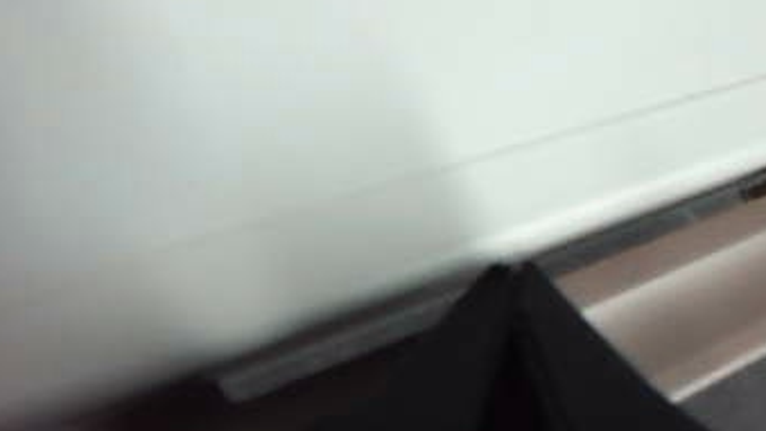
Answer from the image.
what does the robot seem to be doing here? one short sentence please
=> it seems to be moving its gripper along the edge of a big white panel, but the exact task isn't clear.
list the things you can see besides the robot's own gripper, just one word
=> panel
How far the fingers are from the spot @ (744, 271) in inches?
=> Distance is 2.4 in.
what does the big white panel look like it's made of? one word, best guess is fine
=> metal
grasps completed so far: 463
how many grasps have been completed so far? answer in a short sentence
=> 463 grasps have been completed so far.
